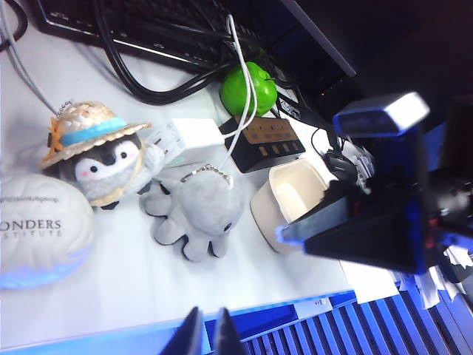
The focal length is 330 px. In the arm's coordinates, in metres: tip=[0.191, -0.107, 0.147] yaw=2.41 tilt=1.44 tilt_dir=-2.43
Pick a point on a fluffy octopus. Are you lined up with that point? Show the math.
Fluffy octopus: pixel (200, 210)
Spot straight below the gripper: below the image
Offset right in the image ≈ 0.052 m
Offset up in the image ≈ 0.143 m
Image right, in the arm's axes = (cos(yaw), sin(yaw)) = (cos(2.41), sin(2.41)) = (-0.744, 0.668)
Image up, in the arm's axes = (-sin(yaw), cos(yaw)) = (-0.668, -0.744)
Move = offset right * image right + offset up * image up = 0.052 * (-0.744, 0.668) + 0.143 * (-0.668, -0.744) = (-0.134, -0.072) m
Goal = tip + move = (0.191, -0.107) + (-0.134, -0.072) = (0.057, -0.179) m
Length of the move = sqrt((-0.134)^2 + (-0.072)^2) = 0.152 m
Lined up (within 0.02 m)? 0.152 >= 0.02, so no
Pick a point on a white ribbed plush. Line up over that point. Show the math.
White ribbed plush: pixel (41, 230)
Spot straight below the gripper: below the image
Offset right in the image ≈ -0.042 m
Offset up in the image ≈ 0.054 m
Image right, in the arm's axes = (cos(yaw), sin(yaw)) = (cos(2.41), sin(2.41)) = (-0.744, 0.668)
Image up, in the arm's axes = (-sin(yaw), cos(yaw)) = (-0.668, -0.744)
Move = offset right * image right + offset up * image up = -0.042 * (-0.744, 0.668) + 0.054 * (-0.668, -0.744) = (-0.005, -0.068) m
Goal = tip + move = (0.191, -0.107) + (-0.005, -0.068) = (0.186, -0.175) m
Length of the move = sqrt((-0.005)^2 + (-0.068)^2) = 0.068 m
Lined up before moving (within 0.02 m)? 0.068 >= 0.02, so no
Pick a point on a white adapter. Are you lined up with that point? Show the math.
White adapter: pixel (189, 141)
Spot straight below the gripper: below the image
Offset right in the image ≈ 0.023 m
Offset up in the image ≈ 0.206 m
Image right, in the arm's axes = (cos(yaw), sin(yaw)) = (cos(2.41), sin(2.41)) = (-0.744, 0.668)
Image up, in the arm's axes = (-sin(yaw), cos(yaw)) = (-0.668, -0.744)
Move = offset right * image right + offset up * image up = 0.023 * (-0.744, 0.668) + 0.206 * (-0.668, -0.744) = (-0.155, -0.138) m
Goal = tip + move = (0.191, -0.107) + (-0.155, -0.138) = (0.036, -0.245) m
Length of the move = sqrt((-0.155)^2 + (-0.138)^2) = 0.208 m
Lined up (within 0.02 m)? 0.208 >= 0.02, so no
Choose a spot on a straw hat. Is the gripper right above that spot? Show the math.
Straw hat: pixel (86, 120)
Spot straight below the gripper: below the image
Offset right in the image ≈ -0.054 m
Offset up in the image ≈ 0.129 m
Image right, in the arm's axes = (cos(yaw), sin(yaw)) = (cos(2.41), sin(2.41)) = (-0.744, 0.668)
Image up, in the arm's axes = (-sin(yaw), cos(yaw)) = (-0.668, -0.744)
Move = offset right * image right + offset up * image up = -0.054 * (-0.744, 0.668) + 0.129 * (-0.668, -0.744) = (-0.046, -0.132) m
Goal = tip + move = (0.191, -0.107) + (-0.046, -0.132) = (0.145, -0.239) m
Length of the move = sqrt((-0.046)^2 + (-0.132)^2) = 0.140 m
Lined up (within 0.02 m)? 0.140 >= 0.02, so no
